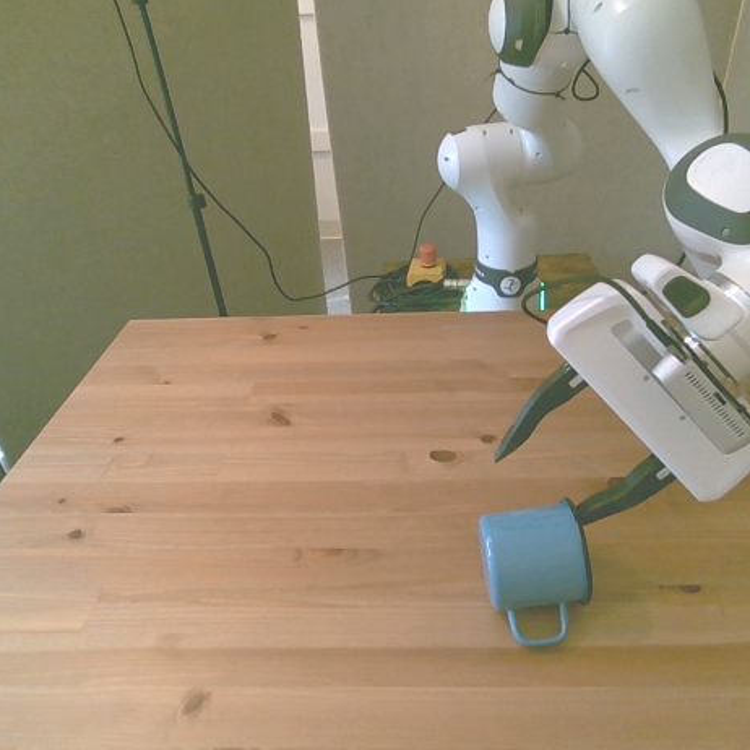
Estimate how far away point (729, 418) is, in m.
0.49
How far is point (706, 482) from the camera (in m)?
0.51
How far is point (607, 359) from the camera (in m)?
0.48
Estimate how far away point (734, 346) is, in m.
0.45
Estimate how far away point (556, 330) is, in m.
0.48
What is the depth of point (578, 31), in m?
0.72
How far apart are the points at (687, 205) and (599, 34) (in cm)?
23.8
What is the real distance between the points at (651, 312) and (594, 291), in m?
0.04
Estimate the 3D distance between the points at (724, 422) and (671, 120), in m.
0.32
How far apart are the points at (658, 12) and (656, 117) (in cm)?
9.5
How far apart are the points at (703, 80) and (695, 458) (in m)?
0.37
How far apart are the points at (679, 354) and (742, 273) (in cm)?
7.2
